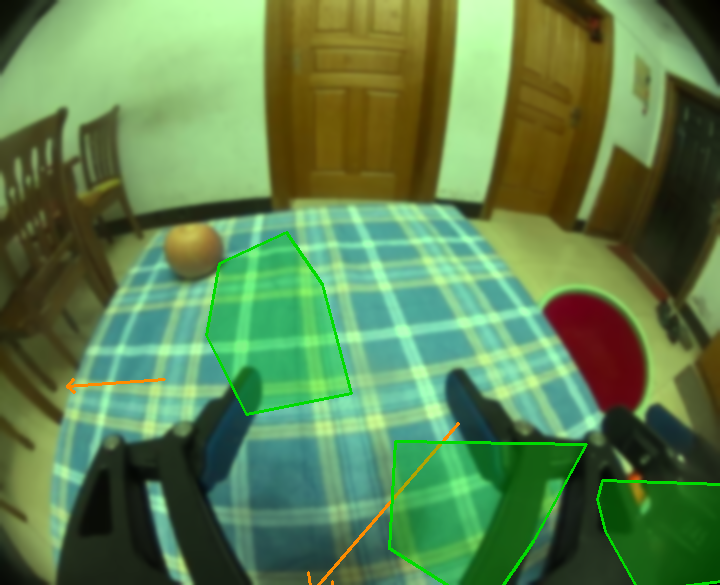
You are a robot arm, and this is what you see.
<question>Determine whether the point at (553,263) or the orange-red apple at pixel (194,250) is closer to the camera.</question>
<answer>the orange-red apple at pixel (194,250)</answer>
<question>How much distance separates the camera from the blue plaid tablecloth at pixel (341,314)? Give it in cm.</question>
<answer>27.7 cm</answer>
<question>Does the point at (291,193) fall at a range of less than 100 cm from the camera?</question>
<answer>no</answer>
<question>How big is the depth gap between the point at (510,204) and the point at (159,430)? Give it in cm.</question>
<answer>173.6 cm</answer>
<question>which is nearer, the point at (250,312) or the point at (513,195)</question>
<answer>the point at (250,312)</answer>
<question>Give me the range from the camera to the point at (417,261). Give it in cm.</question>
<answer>34.9 cm</answer>
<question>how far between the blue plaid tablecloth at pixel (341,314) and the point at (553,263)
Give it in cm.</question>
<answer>170.6 cm</answer>
